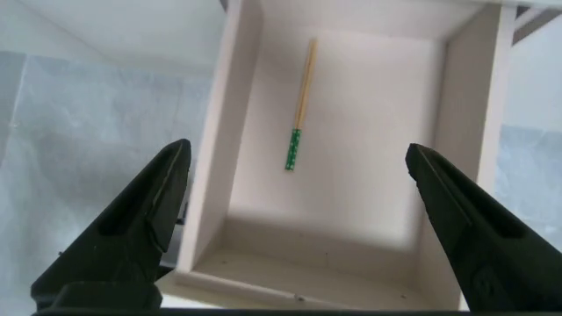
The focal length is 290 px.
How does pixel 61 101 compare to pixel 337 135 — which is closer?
pixel 337 135

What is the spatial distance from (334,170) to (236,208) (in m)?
0.180

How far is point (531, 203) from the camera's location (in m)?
0.794

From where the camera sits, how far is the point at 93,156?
931 mm

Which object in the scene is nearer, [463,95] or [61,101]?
[463,95]

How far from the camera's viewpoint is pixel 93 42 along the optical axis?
2.092 ft

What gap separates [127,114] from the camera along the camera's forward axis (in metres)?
0.927

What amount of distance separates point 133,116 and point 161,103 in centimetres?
10.3

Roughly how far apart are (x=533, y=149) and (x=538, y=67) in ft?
1.573

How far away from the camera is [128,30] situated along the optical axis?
1.740 ft

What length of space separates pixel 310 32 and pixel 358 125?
18.1cm

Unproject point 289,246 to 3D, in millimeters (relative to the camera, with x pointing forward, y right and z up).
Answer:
(487, 17, -149)

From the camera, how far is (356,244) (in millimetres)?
477

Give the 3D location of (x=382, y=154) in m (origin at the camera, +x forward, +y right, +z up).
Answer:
(0.488, 0.175, 0.007)

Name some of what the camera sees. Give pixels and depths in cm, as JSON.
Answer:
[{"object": "chopsticks", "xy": [302, 104], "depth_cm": 51.0}, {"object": "drawer", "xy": [230, 150], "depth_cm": 46.2}]

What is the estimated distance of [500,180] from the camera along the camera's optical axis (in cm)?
80.1

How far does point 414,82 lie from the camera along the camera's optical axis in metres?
0.489
